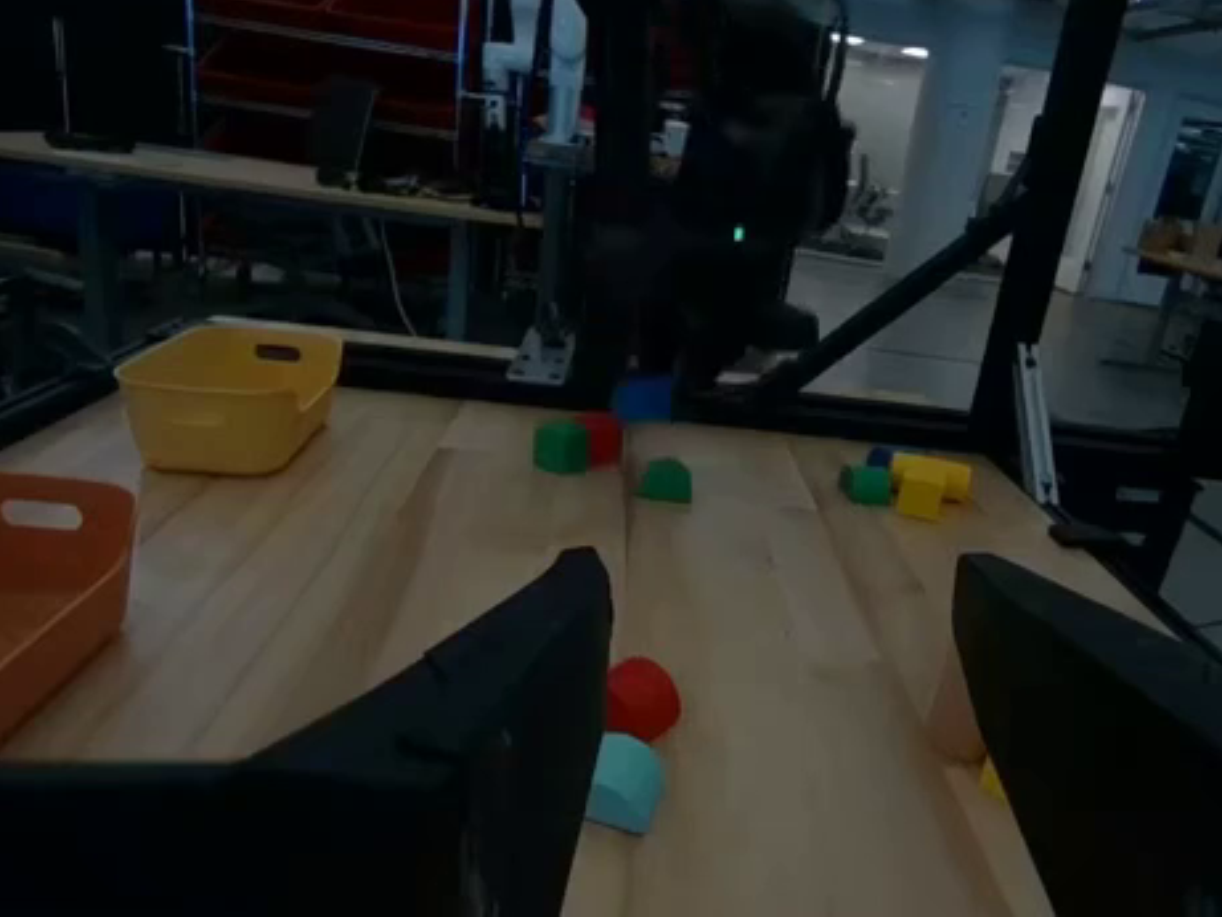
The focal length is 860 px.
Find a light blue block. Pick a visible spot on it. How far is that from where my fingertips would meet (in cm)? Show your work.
Where the fingertips would meet: pixel (799, 600), depth ≈ 11.0 cm
Light blue block: pixel (626, 785), depth ≈ 31.5 cm
Ahead = object depth − fingertip depth = 31.5 − 11.0 = 20.5 cm
Right of the fingertips ≈ -4.4 cm
Down from the fingertips ≈ 10.5 cm
Distance = √(ahead² + right² + down²) = √(20.5² + (-4.4)² + 10.5²) = 23.4 cm
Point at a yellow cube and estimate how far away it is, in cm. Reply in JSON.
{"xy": [921, 483], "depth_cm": 64.6}
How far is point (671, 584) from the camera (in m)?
0.489
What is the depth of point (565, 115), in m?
2.703
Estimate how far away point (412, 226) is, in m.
3.241
